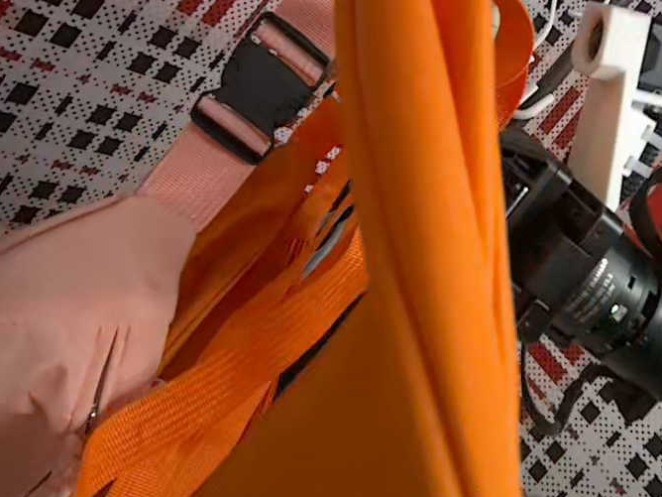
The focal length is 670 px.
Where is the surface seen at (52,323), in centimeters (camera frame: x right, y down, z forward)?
(-12.0, 2.9, 34.7)

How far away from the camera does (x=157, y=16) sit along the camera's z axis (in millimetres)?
676

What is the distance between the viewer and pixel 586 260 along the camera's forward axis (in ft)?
0.883

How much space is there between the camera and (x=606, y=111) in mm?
276

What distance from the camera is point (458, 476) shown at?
0.066 m

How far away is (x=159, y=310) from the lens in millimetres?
366

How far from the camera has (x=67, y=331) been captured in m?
0.349

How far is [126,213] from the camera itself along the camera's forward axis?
36.7 centimetres

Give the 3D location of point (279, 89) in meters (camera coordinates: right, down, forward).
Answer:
(-0.023, -0.077, 0.349)

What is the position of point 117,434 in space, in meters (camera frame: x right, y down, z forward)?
(-0.085, 0.071, 0.325)

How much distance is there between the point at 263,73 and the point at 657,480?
0.692m

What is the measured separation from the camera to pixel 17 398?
35.2cm

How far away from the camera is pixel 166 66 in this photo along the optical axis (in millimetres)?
730
